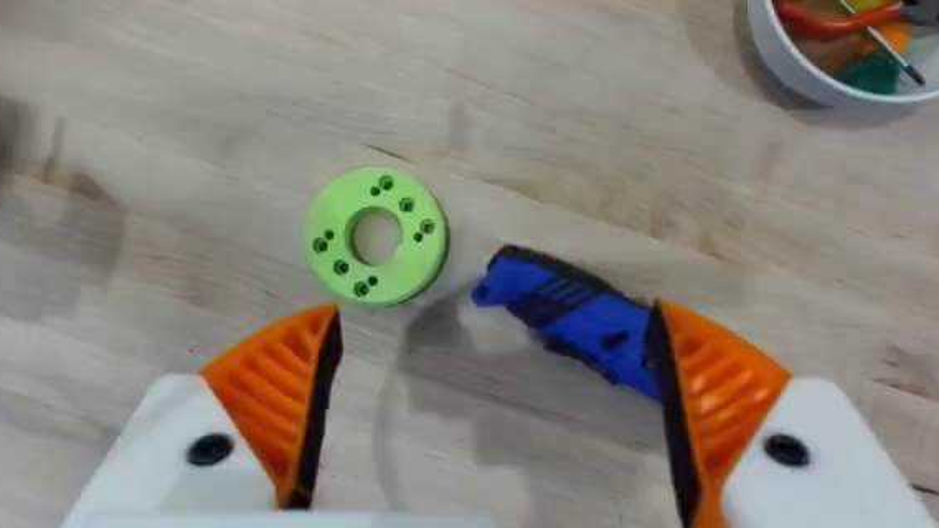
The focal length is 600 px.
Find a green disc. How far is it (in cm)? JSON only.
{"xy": [372, 188], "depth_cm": 38.5}
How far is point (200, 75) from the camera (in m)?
0.406
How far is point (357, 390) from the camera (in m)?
0.400
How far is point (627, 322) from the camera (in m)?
0.355
